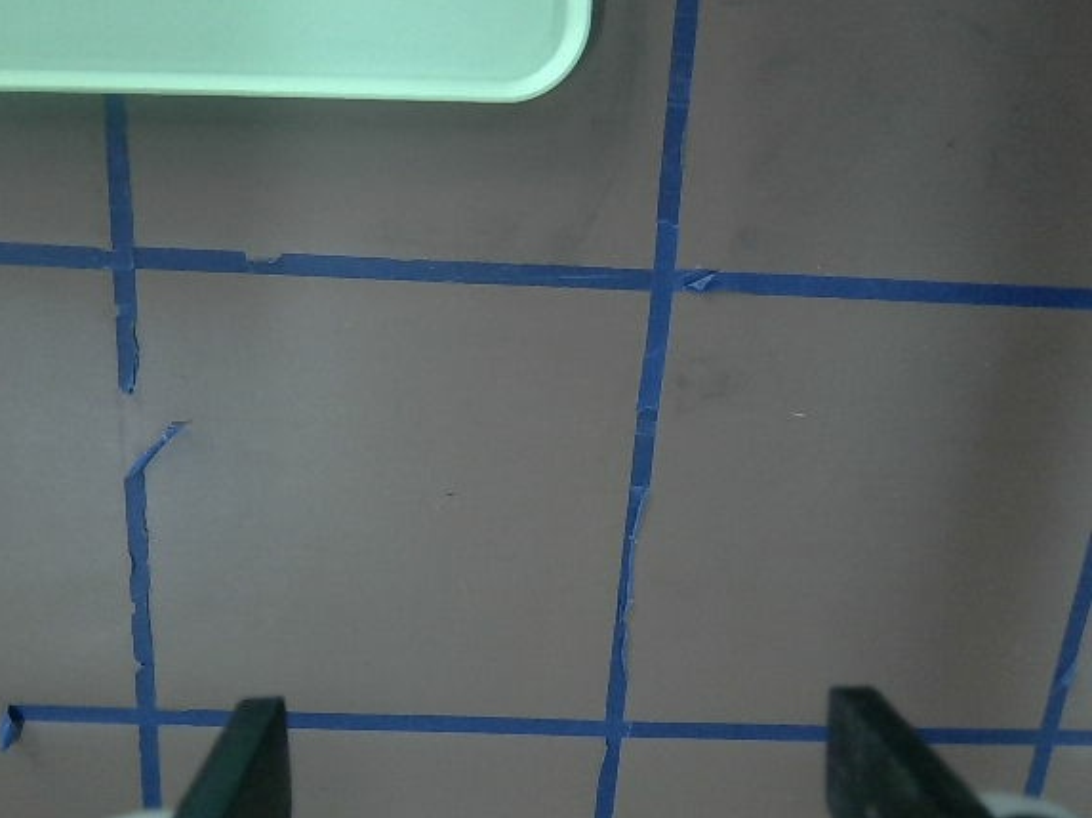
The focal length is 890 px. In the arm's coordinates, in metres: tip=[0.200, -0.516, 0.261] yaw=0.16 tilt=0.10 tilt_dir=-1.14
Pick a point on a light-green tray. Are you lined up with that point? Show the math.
Light-green tray: at (475, 18)
Spot straight below the gripper: (499, 404)
Gap right in the picture ~ -0.006 m
Gap up in the picture ~ 0.170 m
Picture right, in the arm's axes = (cos(yaw), sin(yaw)) = (cos(0.16), sin(0.16)) = (0.987, 0.159)
Picture up, in the arm's axes = (-sin(yaw), cos(yaw)) = (-0.159, 0.987)
Move = gap right * picture right + gap up * picture up = -0.006 * (0.987, 0.159) + 0.170 * (-0.159, 0.987) = (-0.033, 0.167) m
New position = tip + move = (0.200, -0.516) + (-0.033, 0.167) = (0.167, -0.349) m
Distance to move = sqrt((-0.033)**2 + 0.167**2) = 0.170 m
Lined up (within 0.02 m)? 0.170 >= 0.02, so no
